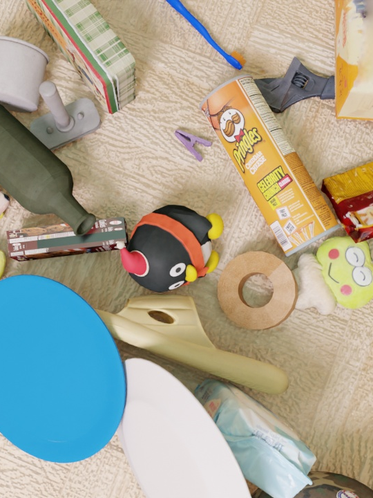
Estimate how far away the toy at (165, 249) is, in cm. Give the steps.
Edges: (120, 256), (219, 256)
True size across the view ~ 11.6 cm
Size in pixels = 219 - 120 = 99 px
Focal length ~ 630 px
Depth = focal length * true size / size in pixels = 630 * 11.6 / 99 = 73.8 cm
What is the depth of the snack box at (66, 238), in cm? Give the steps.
Edges: (7, 247), (127, 233)
True size across the view ~ 14.8 cm
Size in pixels = sqrt((127 - 7)**2 + (247 - 233)**2) = 121 px
Depth = focal length * true size / size in pixels = 630 * 14.8 / 121 = 77.1 cm
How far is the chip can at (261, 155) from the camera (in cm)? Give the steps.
Edges: (220, 84), (313, 241)
True size across the view ~ 22.3 cm
Size in pixels = sqrt((313 - 220)**2 + (241 - 84)**2) = 182 px
Depth = focal length * true size / size in pixels = 630 * 22.3 / 182 = 77.2 cm
